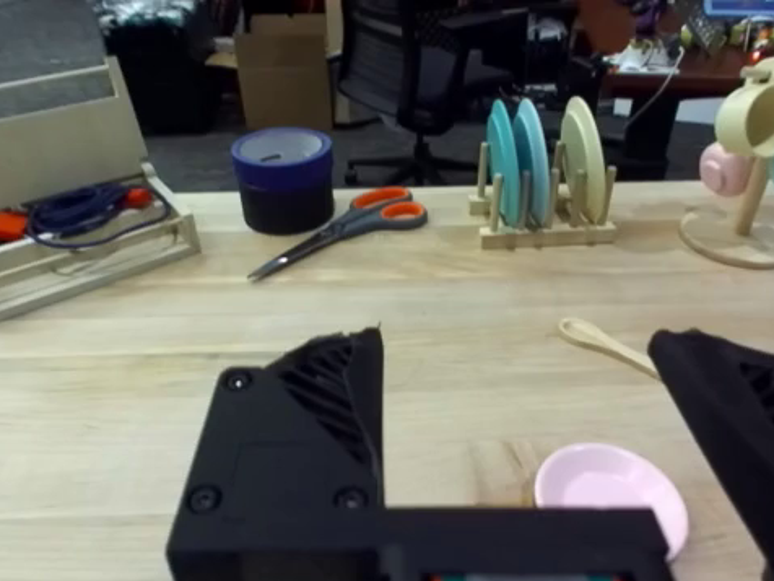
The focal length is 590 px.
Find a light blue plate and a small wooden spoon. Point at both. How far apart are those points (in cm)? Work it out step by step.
Light blue plate: at (530, 148), depth ≈ 50.2 cm
Small wooden spoon: at (581, 332), depth ≈ 45.2 cm
Offset in the image plane ≈ 15.5 cm
Depth offset = 50.2 - 45.2 = 5.0 cm
Straight-line distance = √(offset in the image plane² + depth offset²) = √(15.5² + 5.0²) = 16.3 cm
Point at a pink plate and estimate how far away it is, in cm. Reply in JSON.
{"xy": [592, 477], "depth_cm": 34.4}
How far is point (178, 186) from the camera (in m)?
2.632
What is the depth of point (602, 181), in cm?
51.1
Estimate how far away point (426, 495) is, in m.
0.343
